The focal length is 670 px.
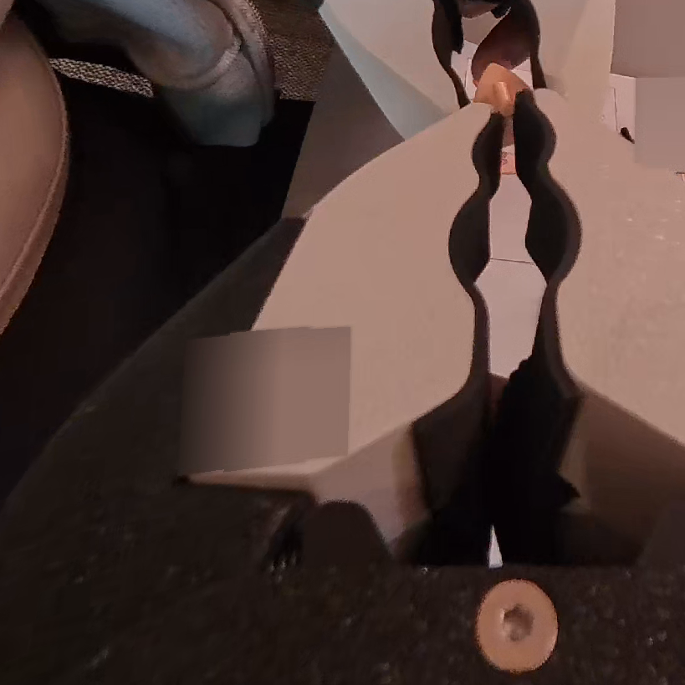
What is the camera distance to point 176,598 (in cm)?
6.7

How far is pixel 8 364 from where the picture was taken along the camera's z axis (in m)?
0.28

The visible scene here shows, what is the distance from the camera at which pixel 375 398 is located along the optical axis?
7.6cm

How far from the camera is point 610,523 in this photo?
0.08 m

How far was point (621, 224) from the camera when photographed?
0.281 feet

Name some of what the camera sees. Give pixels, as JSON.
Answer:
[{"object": "petal", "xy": [503, 44]}]

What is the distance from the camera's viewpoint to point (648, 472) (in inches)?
2.59

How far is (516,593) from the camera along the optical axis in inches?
2.23
